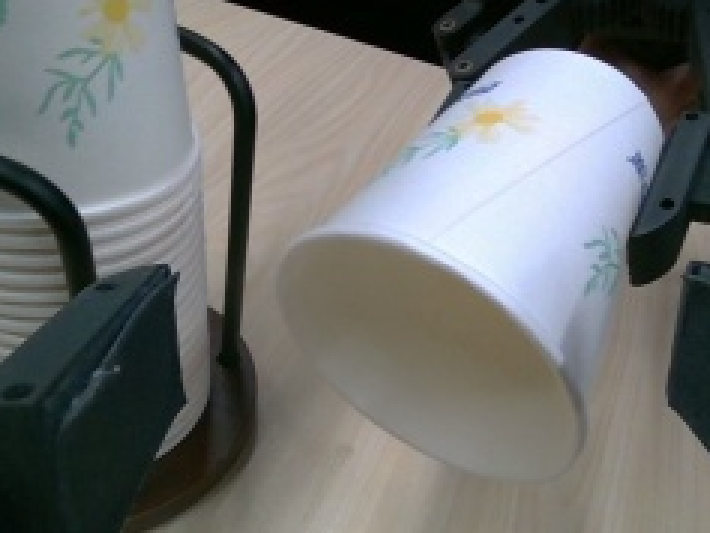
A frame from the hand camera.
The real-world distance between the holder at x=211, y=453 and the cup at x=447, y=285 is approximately 5.6 in.
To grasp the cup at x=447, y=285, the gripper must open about 2.3 in.
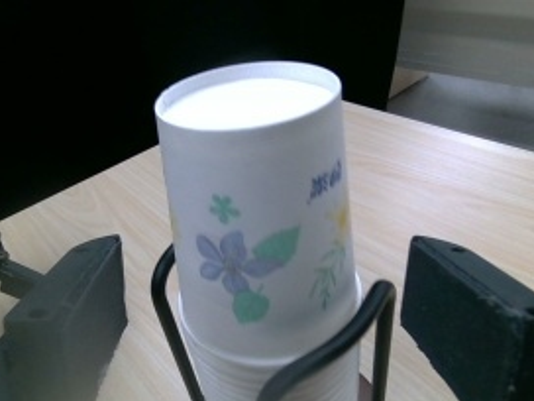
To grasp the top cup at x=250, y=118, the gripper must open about 2.0 in.
